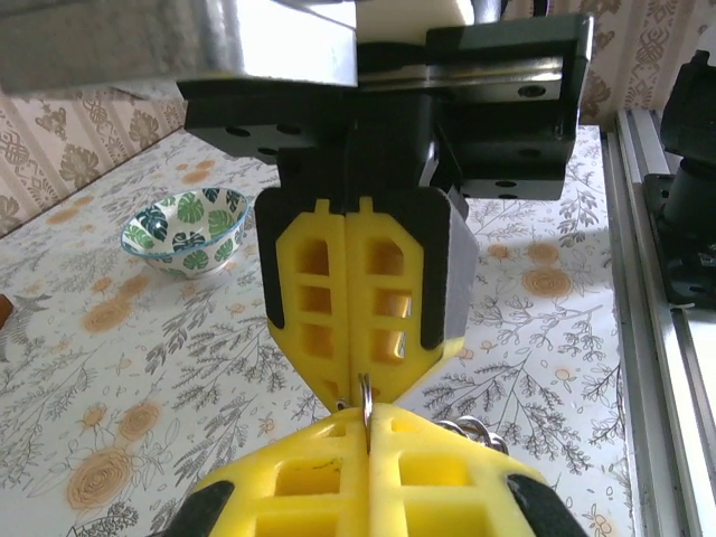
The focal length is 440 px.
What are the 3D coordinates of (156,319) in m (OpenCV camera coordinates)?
(-0.187, 0.046, 0.395)

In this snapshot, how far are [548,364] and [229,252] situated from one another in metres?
0.30

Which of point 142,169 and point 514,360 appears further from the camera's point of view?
point 142,169

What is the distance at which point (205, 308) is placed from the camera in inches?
15.71

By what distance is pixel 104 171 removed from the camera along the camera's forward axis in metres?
0.70

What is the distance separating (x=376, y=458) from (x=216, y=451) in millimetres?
252

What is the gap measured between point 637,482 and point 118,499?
1.000ft

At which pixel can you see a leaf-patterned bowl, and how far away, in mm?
(185, 227), 470 mm

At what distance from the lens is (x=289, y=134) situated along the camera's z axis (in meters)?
0.11

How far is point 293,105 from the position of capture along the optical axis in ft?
0.36

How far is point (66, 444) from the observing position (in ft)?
0.99

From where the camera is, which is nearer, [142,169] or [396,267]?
[396,267]

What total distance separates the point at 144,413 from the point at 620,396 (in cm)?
32.7

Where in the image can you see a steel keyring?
(366, 394)

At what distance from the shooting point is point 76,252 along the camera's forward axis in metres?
0.51

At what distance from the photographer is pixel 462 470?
6.9 centimetres

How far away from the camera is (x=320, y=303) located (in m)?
0.12

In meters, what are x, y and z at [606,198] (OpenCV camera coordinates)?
(0.262, -0.075, 0.462)

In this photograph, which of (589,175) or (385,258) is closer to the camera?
(385,258)
